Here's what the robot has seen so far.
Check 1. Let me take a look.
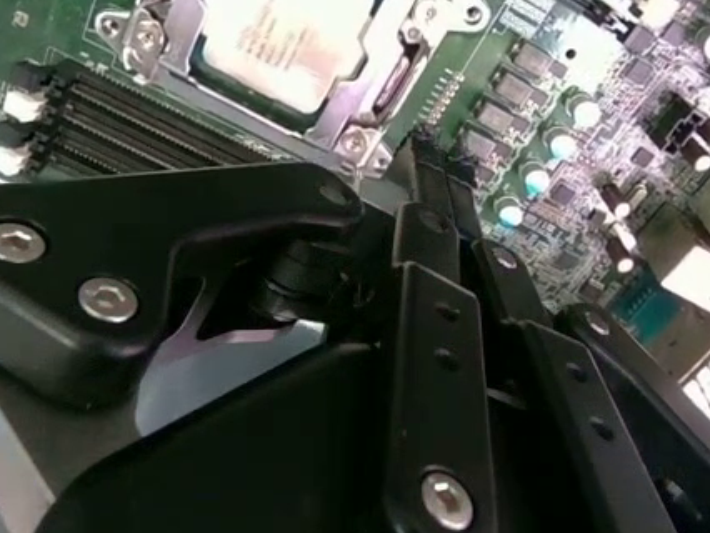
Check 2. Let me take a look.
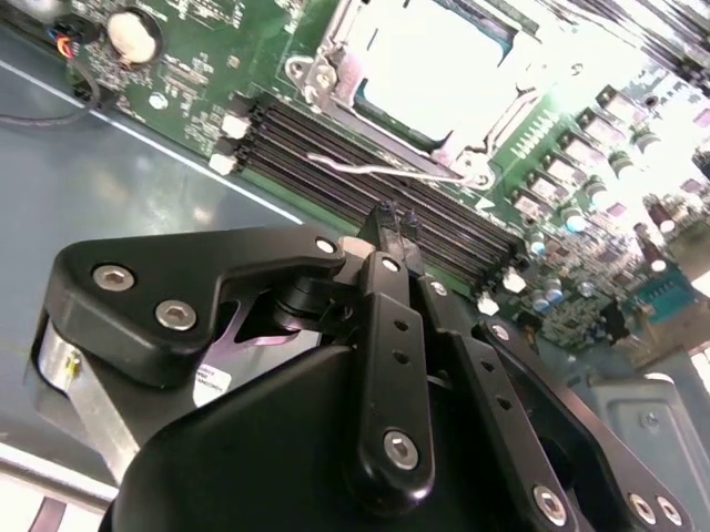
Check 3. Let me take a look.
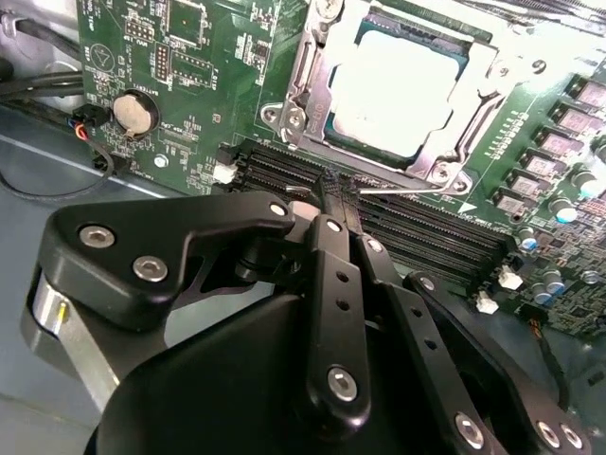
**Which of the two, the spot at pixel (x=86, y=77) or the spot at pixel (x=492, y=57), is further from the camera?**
spot at pixel (x=86, y=77)

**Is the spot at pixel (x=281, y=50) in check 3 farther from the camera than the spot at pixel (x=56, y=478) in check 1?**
yes

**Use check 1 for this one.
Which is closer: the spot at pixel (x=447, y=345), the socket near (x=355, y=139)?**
spot at pixel (x=447, y=345)

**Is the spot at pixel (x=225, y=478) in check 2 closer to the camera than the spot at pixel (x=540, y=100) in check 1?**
yes

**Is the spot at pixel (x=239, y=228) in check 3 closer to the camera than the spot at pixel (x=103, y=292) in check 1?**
no

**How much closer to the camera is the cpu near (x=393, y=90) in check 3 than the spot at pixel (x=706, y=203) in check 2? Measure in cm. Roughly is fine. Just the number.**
4

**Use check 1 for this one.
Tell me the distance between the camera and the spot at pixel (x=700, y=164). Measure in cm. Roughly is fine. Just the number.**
20

